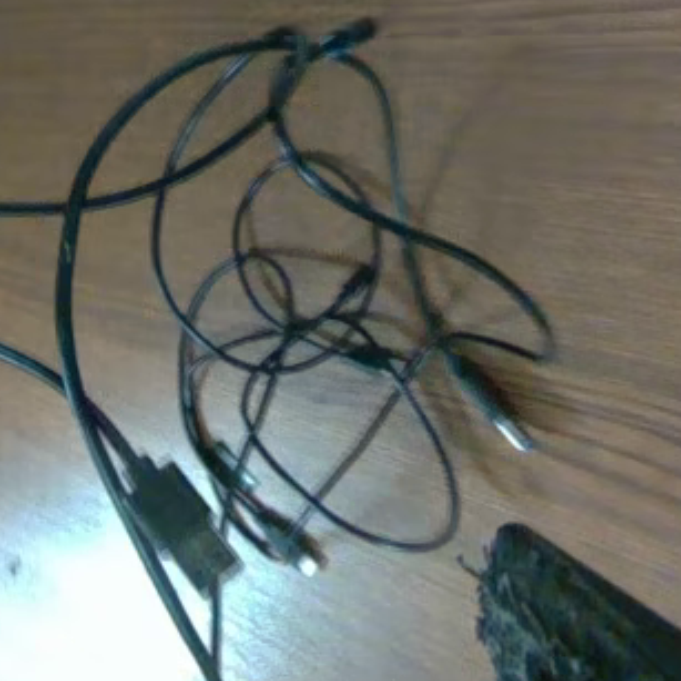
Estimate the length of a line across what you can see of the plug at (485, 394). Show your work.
Physical span: about 5.1 cm
Edges: (450, 351), (530, 449)
Span in the image = sqrt((530 - 450)^2 + (449 - 351)^2) = 127 px
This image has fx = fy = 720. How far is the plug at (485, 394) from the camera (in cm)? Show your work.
Distance = focal length * physical span / span in the image = 720 * 5.1 / 127 = 28.9 cm
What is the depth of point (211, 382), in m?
0.395
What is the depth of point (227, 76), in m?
0.389
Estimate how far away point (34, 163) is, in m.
0.492
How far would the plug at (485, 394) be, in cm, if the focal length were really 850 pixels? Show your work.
Distance = focal length * physical span / span in the image = 850 * 5.1 / 127 = 34.1 cm
